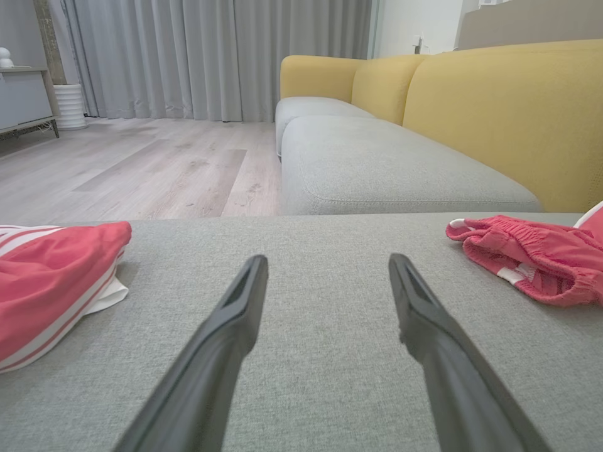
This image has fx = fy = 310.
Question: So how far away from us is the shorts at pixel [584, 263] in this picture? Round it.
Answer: 22 cm.

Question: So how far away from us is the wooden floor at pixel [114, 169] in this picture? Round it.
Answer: 181 cm.

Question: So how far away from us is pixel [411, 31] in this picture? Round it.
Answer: 218 cm.

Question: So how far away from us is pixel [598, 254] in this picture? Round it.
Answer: 22 cm.

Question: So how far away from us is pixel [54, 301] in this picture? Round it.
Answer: 20 cm.

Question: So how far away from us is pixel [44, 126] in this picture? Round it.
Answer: 268 cm.

